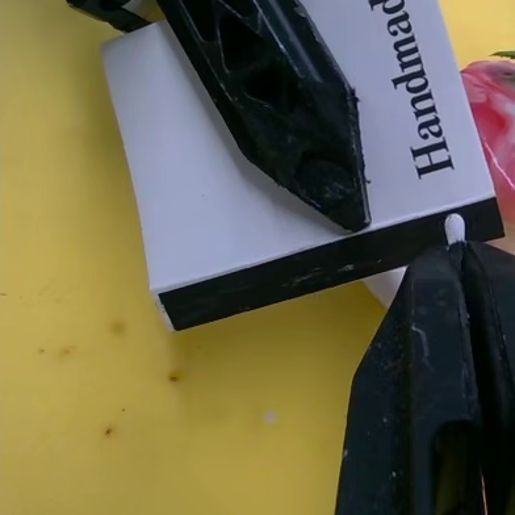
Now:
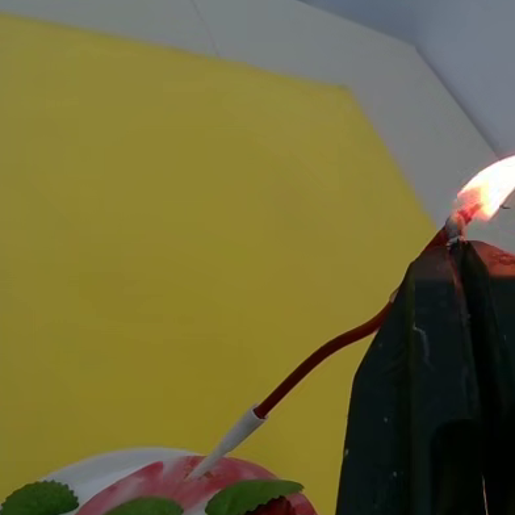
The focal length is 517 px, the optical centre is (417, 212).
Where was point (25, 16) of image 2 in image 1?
out of view
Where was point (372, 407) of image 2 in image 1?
on the gripper
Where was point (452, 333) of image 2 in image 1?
on the gripper
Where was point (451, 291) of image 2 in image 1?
on the gripper
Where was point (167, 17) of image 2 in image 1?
out of view
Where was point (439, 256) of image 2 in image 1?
on the gripper
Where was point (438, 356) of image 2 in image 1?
on the gripper
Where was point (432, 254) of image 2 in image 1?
on the gripper
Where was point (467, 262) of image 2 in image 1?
on the gripper
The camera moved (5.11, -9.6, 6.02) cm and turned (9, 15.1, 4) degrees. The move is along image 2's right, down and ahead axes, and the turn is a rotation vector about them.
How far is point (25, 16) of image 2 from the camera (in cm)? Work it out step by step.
In image 1: out of view, so can't triangulate
Depth by eye ≈ 31.9 cm
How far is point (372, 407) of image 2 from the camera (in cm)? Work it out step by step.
In image 1: it moves with the camera, so can't triangulate
Depth by eye ≈ 6.3 cm
